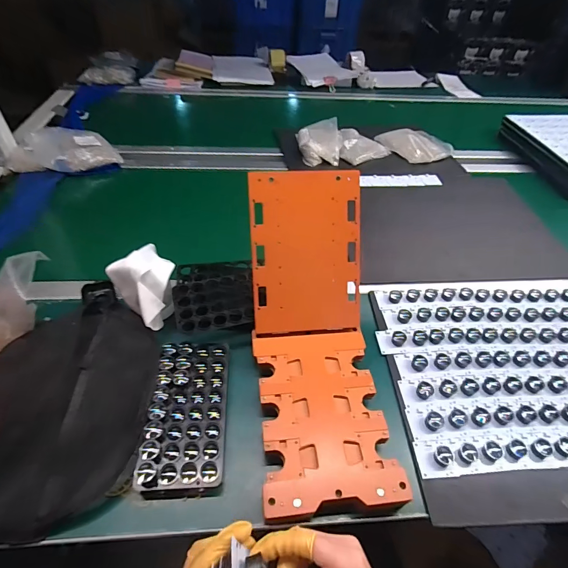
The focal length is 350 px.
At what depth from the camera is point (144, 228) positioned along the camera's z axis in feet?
3.398

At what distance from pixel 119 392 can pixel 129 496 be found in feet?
0.415

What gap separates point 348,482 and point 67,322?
452 millimetres

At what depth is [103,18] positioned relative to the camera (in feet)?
6.994

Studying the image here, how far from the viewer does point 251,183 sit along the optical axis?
0.491 metres

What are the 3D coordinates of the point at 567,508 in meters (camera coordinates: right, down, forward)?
(0.349, 0.276, 0.429)

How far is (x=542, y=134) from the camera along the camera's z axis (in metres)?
1.008

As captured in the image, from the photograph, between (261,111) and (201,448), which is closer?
(201,448)

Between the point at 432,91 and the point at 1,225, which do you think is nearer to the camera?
the point at 1,225

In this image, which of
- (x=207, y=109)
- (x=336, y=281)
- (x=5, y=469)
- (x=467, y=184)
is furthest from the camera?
(x=207, y=109)

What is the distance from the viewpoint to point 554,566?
32.09 inches

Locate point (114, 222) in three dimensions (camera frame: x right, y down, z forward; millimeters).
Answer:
(-481, -174, 989)

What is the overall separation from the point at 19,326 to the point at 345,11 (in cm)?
259.6

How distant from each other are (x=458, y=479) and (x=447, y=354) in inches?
7.05

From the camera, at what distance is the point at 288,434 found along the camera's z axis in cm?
44.1

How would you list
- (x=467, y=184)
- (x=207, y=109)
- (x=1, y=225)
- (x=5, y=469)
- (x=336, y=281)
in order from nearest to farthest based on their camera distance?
(x=5, y=469), (x=336, y=281), (x=1, y=225), (x=467, y=184), (x=207, y=109)

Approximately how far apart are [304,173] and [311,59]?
122.1cm

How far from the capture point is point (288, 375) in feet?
1.621

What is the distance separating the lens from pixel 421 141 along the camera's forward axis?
1.005 m

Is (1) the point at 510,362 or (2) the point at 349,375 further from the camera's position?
(1) the point at 510,362

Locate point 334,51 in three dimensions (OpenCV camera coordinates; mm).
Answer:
(343, -1564, 2353)

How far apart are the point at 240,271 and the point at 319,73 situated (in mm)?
1115

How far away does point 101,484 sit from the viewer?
1.393 ft
